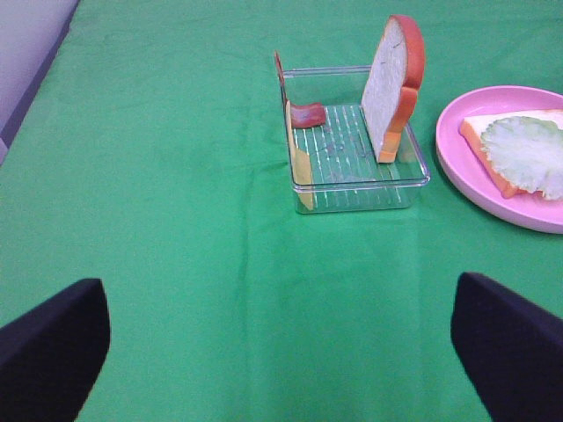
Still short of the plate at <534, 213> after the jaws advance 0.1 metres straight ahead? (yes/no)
yes

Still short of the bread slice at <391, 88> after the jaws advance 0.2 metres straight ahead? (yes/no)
yes

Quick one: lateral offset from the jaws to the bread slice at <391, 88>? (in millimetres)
right: 119 millimetres

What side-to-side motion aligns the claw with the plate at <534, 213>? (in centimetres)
right: 25.7 centimetres

